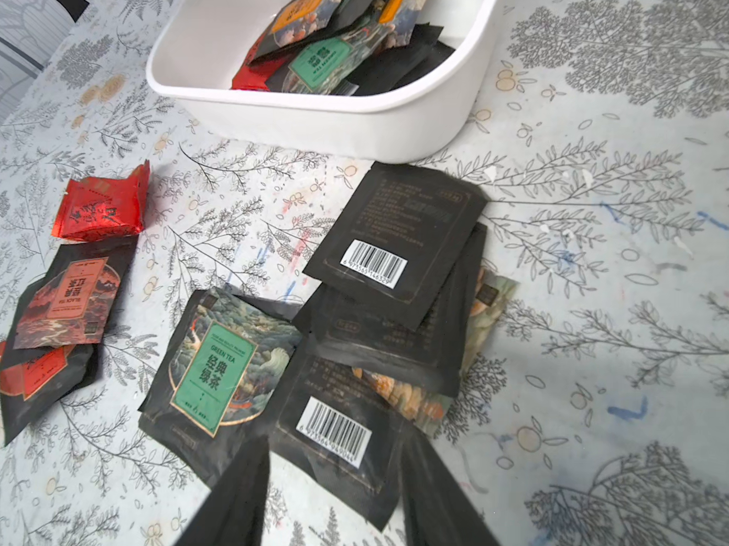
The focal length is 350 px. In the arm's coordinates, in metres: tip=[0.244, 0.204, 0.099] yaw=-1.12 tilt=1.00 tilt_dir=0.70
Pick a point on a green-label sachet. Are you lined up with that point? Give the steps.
Green-label sachet: at (215, 375)
Going straight down, the gripper lands at: (401, 455)
Gap right in the image ≈ -0.105 m
Gap up in the image ≈ 0.038 m
Image right, in the arm's axes = (cos(yaw), sin(yaw)) = (cos(-1.12), sin(-1.12)) = (0.436, -0.900)
Image up, in the arm's axes = (-sin(yaw), cos(yaw)) = (0.900, 0.436)
Move = gap right × image right + gap up × image up = -0.105 × (0.436, -0.900) + 0.038 × (0.900, 0.436) = (-0.012, 0.111) m
New position = tip + move = (0.244, 0.204) + (-0.012, 0.111) = (0.232, 0.315) m
Length of the move = √((-0.012)² + 0.111²) = 0.112 m
Lined up (within 0.02 m)? 0.112 ≥ 0.02, so no
